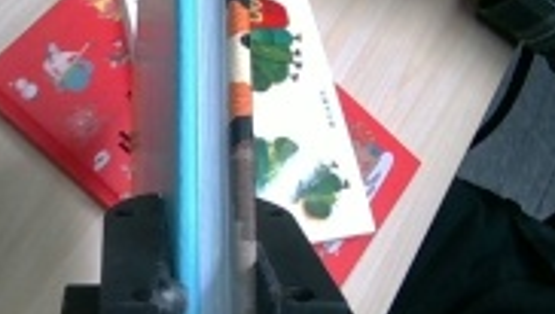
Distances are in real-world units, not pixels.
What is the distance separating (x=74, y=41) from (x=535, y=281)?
41.0 centimetres

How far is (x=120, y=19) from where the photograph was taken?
1.322ft

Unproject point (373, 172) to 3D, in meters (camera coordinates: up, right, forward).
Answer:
(-0.011, 0.060, 0.457)

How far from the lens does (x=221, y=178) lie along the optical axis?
0.086 m

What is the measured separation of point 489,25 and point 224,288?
20.72 inches

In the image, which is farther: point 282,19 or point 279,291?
point 282,19

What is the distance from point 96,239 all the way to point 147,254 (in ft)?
0.957

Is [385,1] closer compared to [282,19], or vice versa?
[282,19]

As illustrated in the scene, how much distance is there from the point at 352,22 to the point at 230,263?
0.438 metres

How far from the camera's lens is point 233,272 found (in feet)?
0.270

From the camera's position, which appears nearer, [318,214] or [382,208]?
[318,214]

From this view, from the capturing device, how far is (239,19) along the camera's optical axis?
0.303ft

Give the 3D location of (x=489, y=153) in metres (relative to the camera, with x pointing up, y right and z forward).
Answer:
(0.002, 0.424, 1.492)

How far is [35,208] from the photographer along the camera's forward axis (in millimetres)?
352

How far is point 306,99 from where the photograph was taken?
0.433 metres

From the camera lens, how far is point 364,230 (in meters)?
0.422

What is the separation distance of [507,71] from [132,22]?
0.342 m

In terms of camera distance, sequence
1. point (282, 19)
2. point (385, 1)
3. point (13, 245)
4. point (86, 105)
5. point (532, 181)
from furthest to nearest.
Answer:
1. point (532, 181)
2. point (385, 1)
3. point (282, 19)
4. point (86, 105)
5. point (13, 245)

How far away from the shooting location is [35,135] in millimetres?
355

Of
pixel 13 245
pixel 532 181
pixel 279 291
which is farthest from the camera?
pixel 532 181

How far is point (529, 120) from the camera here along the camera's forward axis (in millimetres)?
1573

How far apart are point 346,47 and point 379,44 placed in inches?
1.14

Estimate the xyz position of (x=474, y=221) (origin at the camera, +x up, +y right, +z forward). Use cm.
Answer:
(-5.4, 15.5, 58.1)
